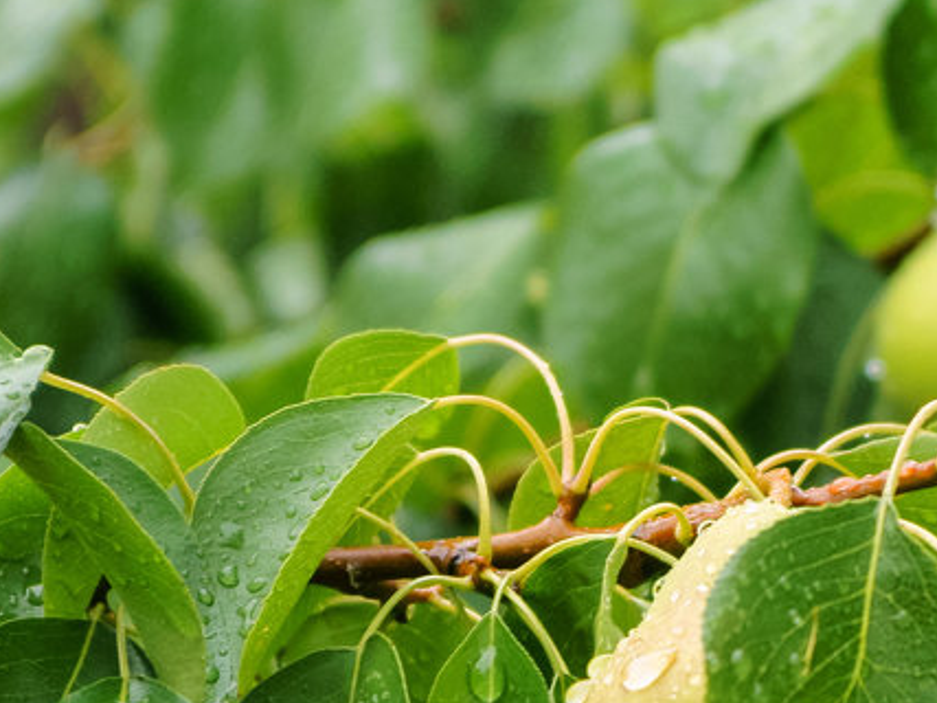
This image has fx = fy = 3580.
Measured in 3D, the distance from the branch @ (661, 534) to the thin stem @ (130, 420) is eight centimetres.
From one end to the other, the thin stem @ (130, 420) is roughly three centimetres.
